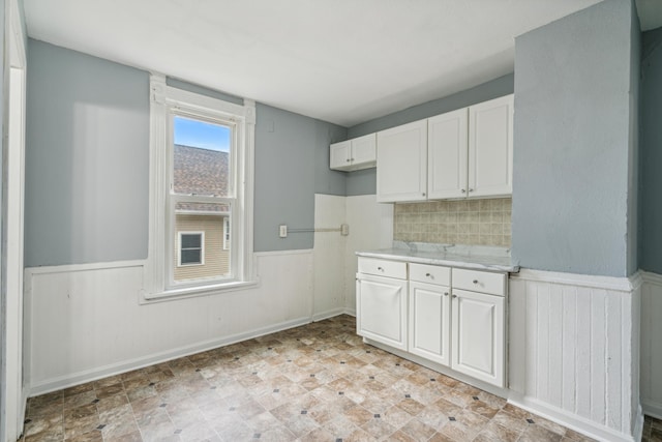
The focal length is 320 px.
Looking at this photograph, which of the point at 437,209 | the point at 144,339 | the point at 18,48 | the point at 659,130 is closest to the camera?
the point at 18,48

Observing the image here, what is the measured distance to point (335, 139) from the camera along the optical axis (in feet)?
13.5

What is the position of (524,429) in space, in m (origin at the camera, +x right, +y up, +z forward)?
(1.14, -1.22, 1.89)

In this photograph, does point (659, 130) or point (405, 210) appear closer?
point (659, 130)

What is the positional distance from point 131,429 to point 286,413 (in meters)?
0.89

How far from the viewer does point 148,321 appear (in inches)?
105

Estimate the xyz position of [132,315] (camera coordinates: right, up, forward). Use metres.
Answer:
(-1.60, -0.76, 2.60)

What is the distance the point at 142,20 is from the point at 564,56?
8.62 ft

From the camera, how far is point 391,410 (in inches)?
81.3

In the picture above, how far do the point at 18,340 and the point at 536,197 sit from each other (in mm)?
3242

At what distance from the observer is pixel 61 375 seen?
2.29 metres

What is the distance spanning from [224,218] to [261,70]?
1.43 m

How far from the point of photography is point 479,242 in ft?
9.59

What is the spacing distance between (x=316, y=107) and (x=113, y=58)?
1841 mm

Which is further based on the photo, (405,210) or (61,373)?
(405,210)

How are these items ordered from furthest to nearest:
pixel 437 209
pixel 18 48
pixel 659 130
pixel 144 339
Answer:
pixel 437 209 > pixel 144 339 > pixel 659 130 > pixel 18 48

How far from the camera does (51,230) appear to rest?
2264 mm

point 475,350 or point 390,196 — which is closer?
point 475,350

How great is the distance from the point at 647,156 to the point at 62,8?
148 inches

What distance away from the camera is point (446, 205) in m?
3.18

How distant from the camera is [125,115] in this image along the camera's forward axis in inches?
101

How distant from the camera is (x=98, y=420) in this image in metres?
1.94

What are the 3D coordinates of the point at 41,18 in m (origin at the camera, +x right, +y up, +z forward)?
(-1.80, 1.26, 2.00)
